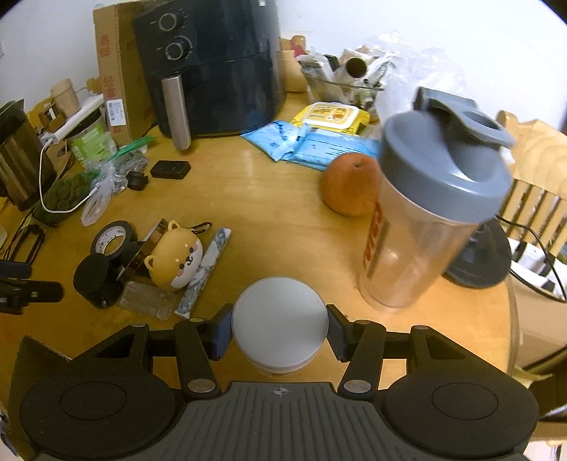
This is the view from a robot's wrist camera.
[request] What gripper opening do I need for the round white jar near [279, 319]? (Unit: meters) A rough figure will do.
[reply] 0.05 m
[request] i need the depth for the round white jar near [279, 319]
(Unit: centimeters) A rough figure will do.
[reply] Maybe 13 cm.
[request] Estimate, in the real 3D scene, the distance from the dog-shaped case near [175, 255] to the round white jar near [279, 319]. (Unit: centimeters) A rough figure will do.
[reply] I'd say 17 cm.
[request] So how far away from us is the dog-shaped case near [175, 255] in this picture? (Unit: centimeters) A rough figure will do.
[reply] About 25 cm from the camera.
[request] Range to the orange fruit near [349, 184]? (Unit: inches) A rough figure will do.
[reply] Approximately 11 in.
